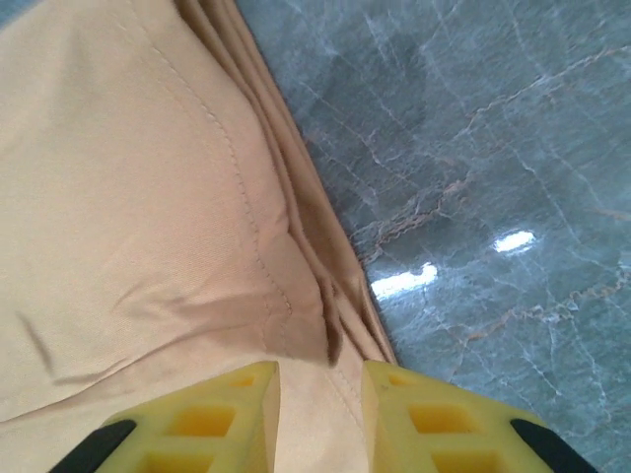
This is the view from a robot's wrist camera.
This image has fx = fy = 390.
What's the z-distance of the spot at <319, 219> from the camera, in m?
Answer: about 0.119 metres
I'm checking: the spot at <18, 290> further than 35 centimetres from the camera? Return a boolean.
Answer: false
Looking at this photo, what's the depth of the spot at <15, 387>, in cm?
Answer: about 16.2 centimetres
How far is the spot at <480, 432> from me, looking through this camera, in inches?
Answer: about 2.4 inches
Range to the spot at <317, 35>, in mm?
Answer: about 103 millimetres
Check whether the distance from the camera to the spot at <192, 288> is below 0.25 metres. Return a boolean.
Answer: true
